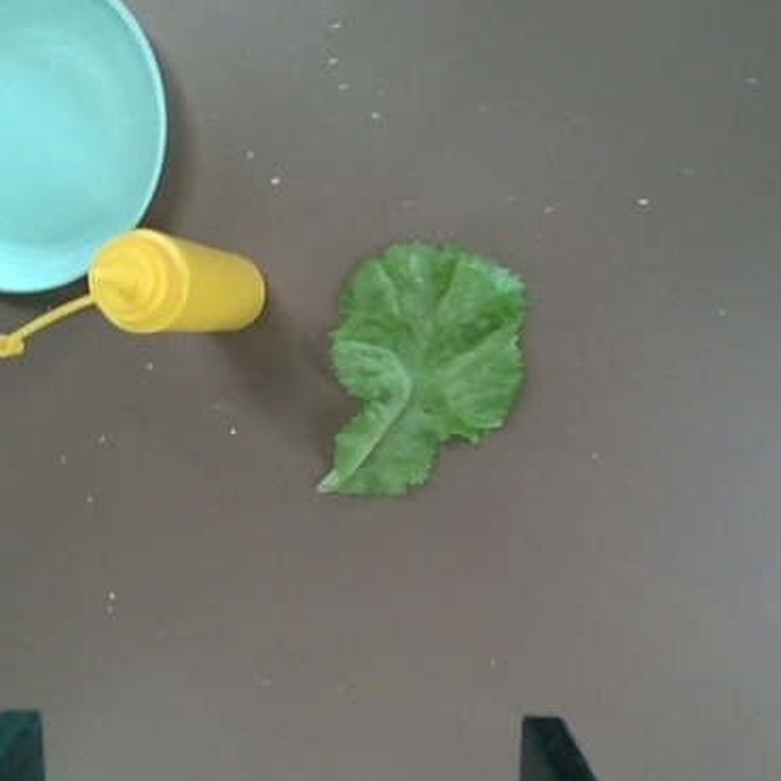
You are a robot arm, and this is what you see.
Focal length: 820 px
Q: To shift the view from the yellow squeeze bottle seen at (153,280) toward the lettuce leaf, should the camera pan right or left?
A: Right
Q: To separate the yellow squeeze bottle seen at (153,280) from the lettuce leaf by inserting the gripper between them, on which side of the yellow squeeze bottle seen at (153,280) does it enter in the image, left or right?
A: Right
